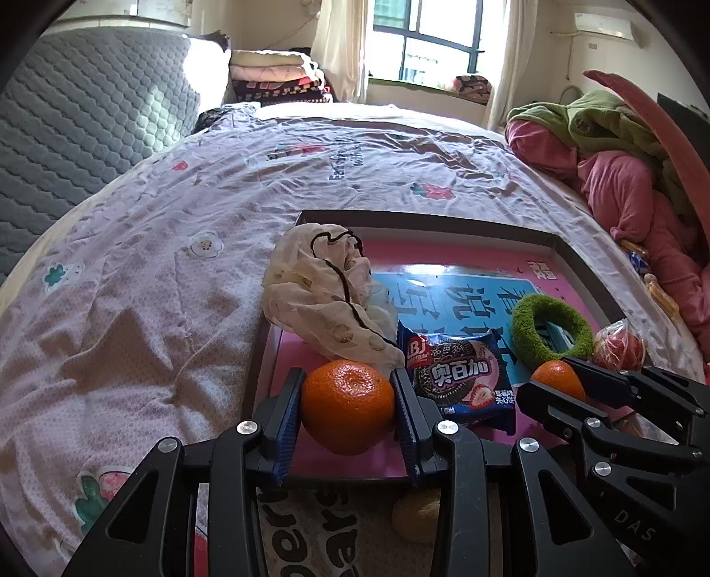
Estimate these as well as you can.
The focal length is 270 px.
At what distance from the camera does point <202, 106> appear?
85.6 cm
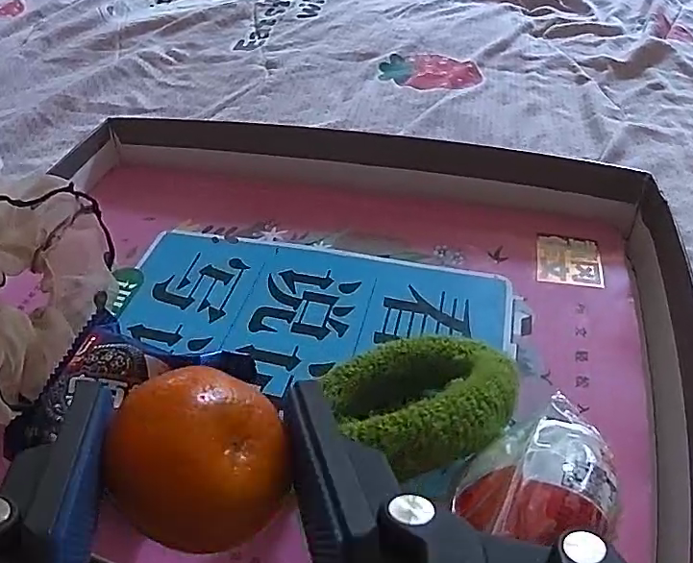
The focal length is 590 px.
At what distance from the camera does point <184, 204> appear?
29.8 cm
